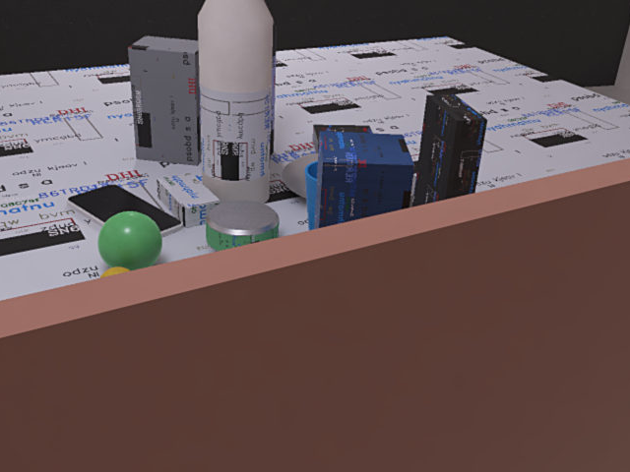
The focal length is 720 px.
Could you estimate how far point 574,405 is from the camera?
41.5cm

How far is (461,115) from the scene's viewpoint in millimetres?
795

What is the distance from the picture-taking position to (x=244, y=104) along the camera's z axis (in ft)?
2.831

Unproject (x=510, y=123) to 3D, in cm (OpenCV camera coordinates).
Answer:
(35.0, -20.2, 128.3)

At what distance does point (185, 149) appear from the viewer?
1034mm

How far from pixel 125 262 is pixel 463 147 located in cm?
38.4

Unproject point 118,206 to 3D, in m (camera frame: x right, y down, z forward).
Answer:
(-0.243, -0.036, 0.901)

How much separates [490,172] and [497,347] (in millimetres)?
769

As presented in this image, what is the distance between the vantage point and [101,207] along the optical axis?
89.6cm

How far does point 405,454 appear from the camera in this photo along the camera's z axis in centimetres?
34.8

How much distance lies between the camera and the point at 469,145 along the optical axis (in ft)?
2.620

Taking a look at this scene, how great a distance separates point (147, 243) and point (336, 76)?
2.734ft

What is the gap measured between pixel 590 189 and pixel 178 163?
791mm

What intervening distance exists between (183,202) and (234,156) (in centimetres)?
8.4

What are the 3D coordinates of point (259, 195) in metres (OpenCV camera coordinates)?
(-0.072, -0.053, 0.934)

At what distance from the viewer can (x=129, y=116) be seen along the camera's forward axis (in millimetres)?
1208

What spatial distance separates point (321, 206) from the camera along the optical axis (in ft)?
1.970

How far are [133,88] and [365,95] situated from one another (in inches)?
20.28
